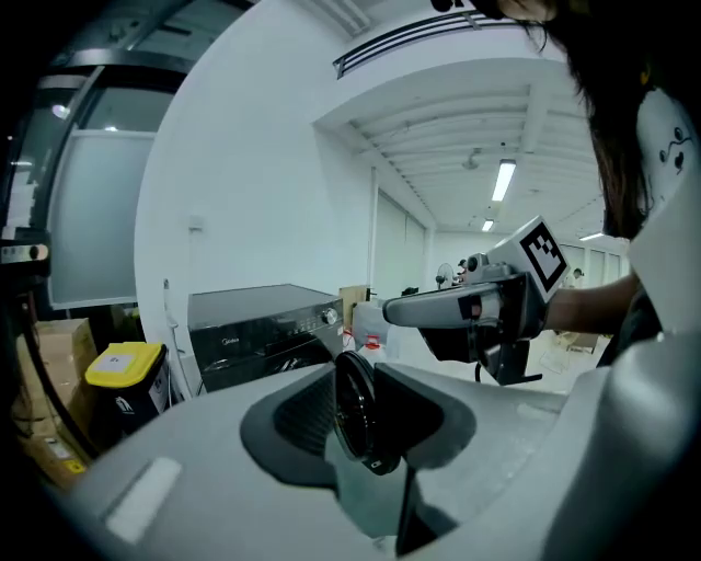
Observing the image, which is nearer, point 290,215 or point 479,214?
point 290,215

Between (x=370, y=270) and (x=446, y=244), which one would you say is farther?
(x=446, y=244)

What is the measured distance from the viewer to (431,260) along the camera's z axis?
5070 millimetres

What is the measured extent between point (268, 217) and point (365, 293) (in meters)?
1.453

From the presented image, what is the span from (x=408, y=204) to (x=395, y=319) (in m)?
3.748

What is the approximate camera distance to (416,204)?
134.05 inches

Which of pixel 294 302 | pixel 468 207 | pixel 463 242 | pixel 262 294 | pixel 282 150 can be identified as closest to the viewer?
pixel 294 302

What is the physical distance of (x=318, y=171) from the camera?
1.358 meters

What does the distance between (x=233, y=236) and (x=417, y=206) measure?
3.768 meters

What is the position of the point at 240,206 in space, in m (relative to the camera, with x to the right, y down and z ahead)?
(-0.761, -0.520, 0.926)

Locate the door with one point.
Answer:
(356, 412)

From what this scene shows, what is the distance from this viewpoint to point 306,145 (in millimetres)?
1193

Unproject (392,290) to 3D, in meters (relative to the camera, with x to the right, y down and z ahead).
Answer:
(0.787, 0.150, 3.240)

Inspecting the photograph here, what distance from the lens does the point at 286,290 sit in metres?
0.828

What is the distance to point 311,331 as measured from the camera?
603 millimetres

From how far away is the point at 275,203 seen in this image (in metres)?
1.118

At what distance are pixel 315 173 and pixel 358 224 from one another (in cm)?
80.3

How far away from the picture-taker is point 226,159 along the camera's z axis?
0.765 m
